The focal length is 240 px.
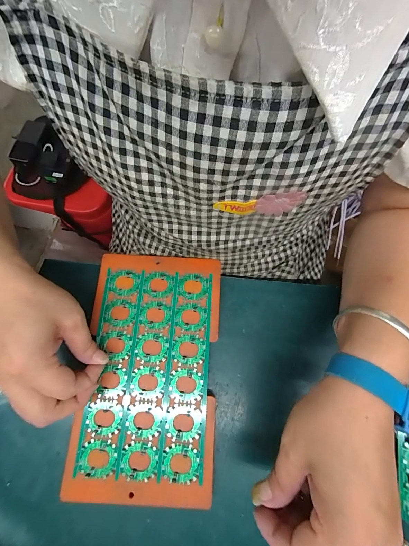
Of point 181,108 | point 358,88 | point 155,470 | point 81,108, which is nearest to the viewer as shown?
point 358,88

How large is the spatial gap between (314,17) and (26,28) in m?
0.158

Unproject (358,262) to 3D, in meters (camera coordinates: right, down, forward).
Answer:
(0.161, -0.011, 0.247)

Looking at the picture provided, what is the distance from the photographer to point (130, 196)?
20.7cm

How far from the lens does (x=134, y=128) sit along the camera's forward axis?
15.1 cm

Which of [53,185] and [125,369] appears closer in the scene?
[125,369]

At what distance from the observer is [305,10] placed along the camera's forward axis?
0.316ft

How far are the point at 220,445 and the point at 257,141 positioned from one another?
273 millimetres

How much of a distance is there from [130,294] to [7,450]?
7.70 inches

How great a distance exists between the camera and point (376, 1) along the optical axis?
97 mm

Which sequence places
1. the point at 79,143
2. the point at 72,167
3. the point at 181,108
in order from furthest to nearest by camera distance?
the point at 72,167 > the point at 79,143 > the point at 181,108

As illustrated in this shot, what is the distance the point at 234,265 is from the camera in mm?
314

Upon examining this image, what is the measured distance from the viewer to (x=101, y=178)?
21.3 centimetres

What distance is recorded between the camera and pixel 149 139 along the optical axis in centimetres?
15.3

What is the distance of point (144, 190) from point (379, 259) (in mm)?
225

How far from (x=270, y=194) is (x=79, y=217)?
60.6 cm

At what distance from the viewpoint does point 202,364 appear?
247 mm

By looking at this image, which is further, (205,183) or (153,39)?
(205,183)

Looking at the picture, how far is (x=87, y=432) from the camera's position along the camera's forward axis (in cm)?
23.0

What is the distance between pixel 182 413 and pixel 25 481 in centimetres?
16.6

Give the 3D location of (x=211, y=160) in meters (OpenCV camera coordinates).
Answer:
(0.004, -0.072, 0.151)

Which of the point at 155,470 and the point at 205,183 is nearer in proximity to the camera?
the point at 205,183

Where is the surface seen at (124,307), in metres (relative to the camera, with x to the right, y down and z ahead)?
(-0.089, 0.039, 0.264)
